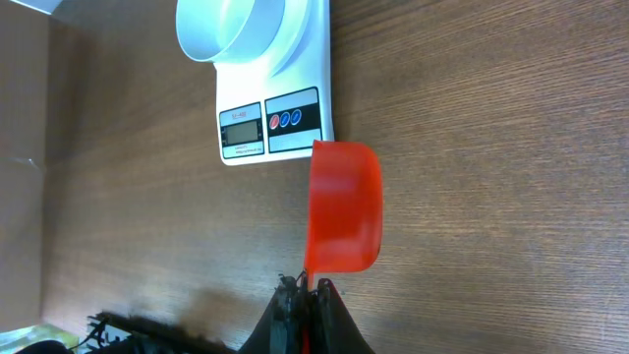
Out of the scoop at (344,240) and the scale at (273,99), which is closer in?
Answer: The scoop
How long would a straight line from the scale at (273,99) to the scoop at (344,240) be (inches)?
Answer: ~10.0 inches
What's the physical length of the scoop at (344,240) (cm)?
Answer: ~4.2 centimeters
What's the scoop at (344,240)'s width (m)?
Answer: ~0.023 meters
